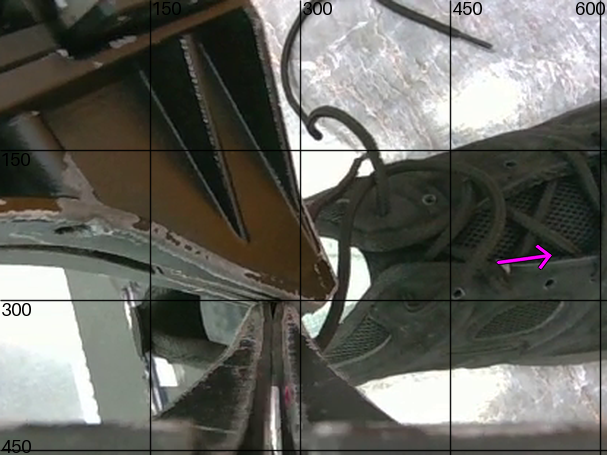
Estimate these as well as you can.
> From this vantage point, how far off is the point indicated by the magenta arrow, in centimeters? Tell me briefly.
Somewhere near 18 cm.
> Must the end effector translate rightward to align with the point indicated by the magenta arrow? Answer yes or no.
Yes.
